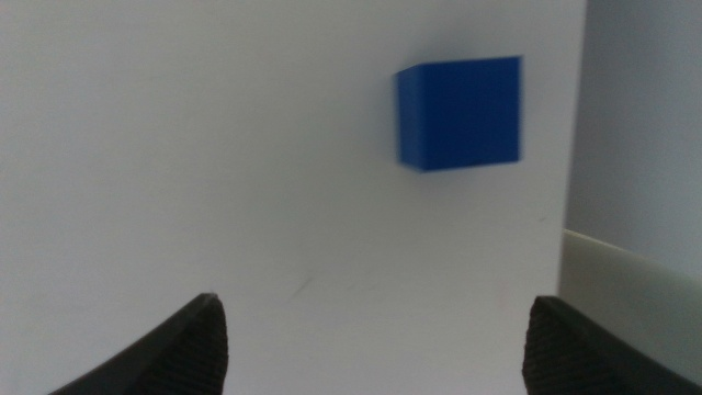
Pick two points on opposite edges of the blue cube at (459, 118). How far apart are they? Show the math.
Physical size ≈ 4.8 cm
Edges: (456, 62), (463, 166)
Size in the image = √((463 - 456)² + (166 - 62)²) = 104 px
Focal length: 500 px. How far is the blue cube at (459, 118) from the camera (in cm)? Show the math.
Distance from the camera = focal length · physical size / size in the image = 500 · 4.8 / 104 = 23.1 cm
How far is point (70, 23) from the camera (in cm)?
25.1
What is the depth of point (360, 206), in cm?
28.5
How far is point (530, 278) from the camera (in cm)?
31.2
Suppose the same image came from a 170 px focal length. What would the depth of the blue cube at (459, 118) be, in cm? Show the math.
Distance from the camera = focal length · physical size / size in the image = 170 · 4.8 / 104 = 7.8 cm
